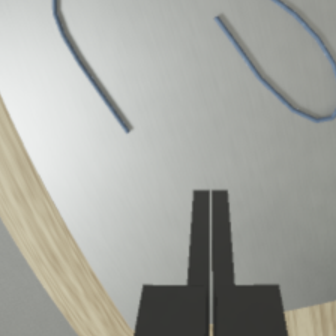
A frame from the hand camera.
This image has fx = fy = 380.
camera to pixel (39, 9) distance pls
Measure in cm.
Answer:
29.5 cm.
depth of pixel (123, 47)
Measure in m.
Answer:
0.303 m.
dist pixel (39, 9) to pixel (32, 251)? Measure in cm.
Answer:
27.8 cm.
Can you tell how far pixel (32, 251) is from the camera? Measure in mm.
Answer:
435 mm.
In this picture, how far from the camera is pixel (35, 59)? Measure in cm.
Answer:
31.7 cm.
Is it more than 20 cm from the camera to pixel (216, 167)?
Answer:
Yes.
